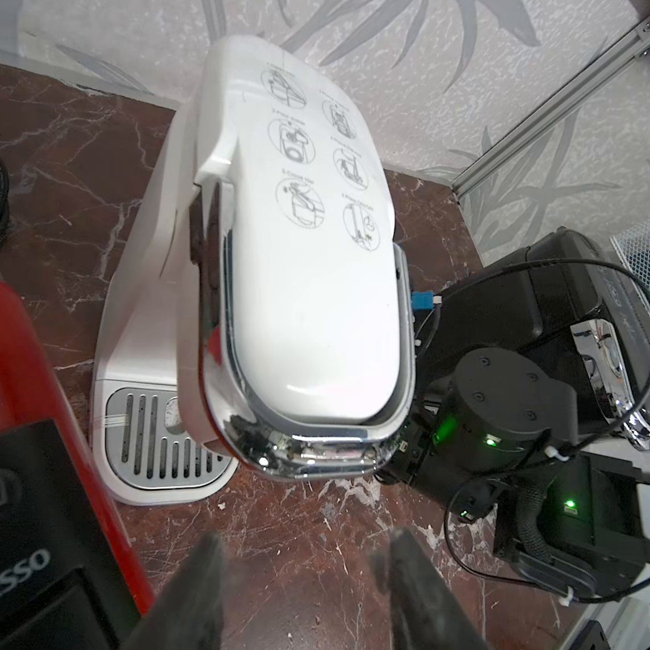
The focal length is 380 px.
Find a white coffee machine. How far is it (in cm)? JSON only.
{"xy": [254, 361], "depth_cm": 13.2}
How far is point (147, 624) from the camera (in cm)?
6.6
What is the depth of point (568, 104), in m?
0.697
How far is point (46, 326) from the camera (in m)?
0.301
